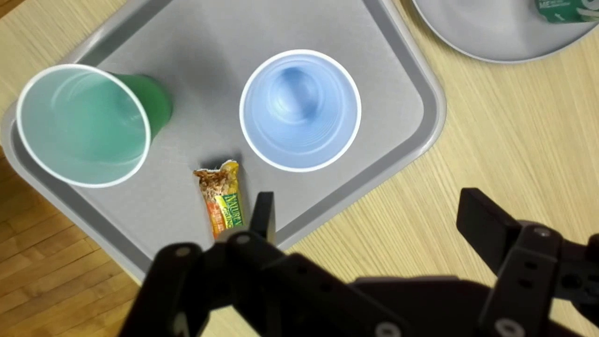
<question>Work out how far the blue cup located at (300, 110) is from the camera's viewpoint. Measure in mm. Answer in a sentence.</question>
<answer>The blue cup located at (300, 110) appears at a camera distance of 377 mm.</answer>
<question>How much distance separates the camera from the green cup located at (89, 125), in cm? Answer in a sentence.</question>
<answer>The green cup located at (89, 125) is at a depth of 31.3 cm.</answer>
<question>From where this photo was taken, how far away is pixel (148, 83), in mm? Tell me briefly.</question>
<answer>The depth of pixel (148, 83) is 318 mm.</answer>
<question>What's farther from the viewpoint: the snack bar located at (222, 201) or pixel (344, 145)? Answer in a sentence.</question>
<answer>Of the two, the snack bar located at (222, 201) and pixel (344, 145), the farther is the snack bar located at (222, 201).</answer>
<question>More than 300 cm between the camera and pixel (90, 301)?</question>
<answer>no</answer>
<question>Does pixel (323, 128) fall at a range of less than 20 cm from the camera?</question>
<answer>no</answer>
